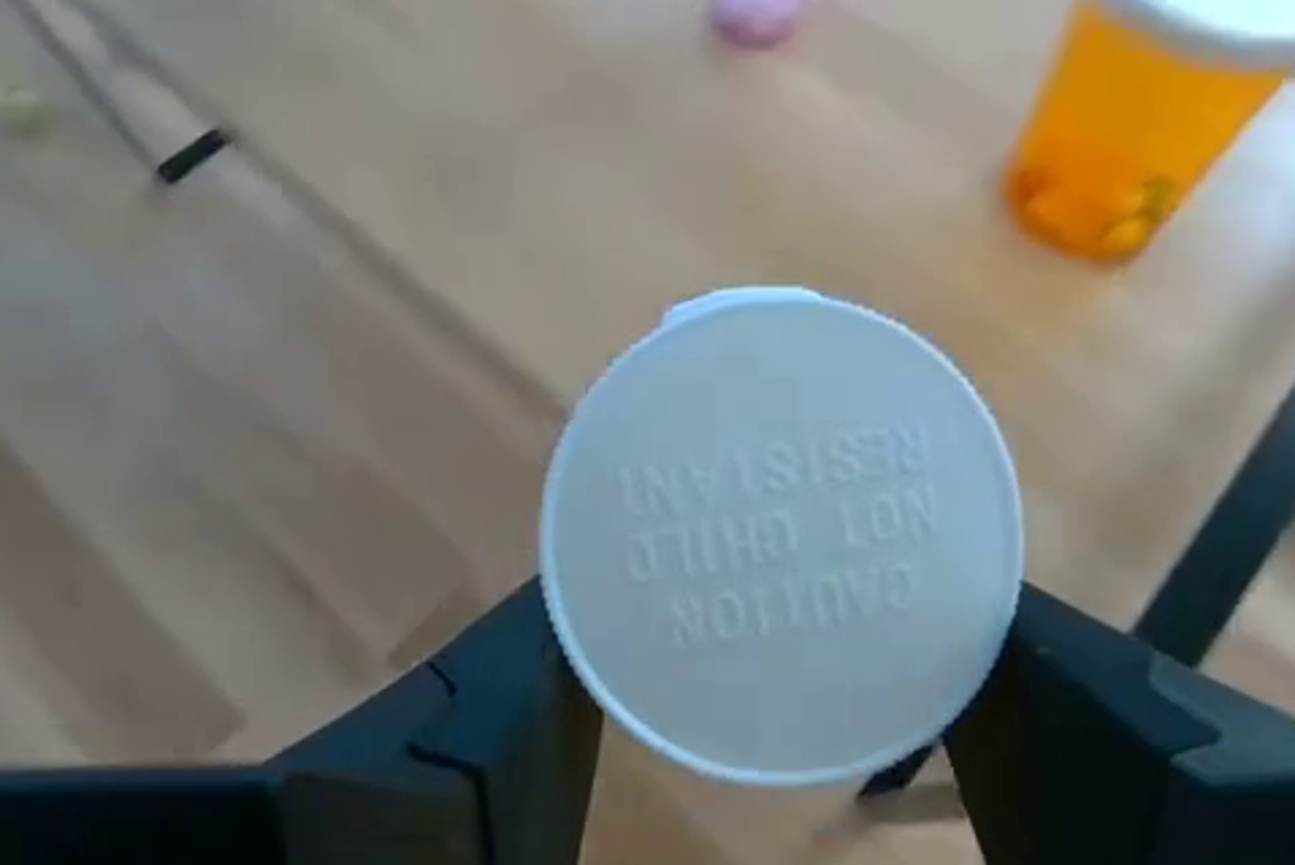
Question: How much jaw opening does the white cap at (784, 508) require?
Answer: Roughly 44 millimetres

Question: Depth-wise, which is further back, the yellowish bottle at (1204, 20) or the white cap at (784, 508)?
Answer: The yellowish bottle

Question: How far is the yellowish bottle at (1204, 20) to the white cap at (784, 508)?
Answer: Roughly 123 millimetres

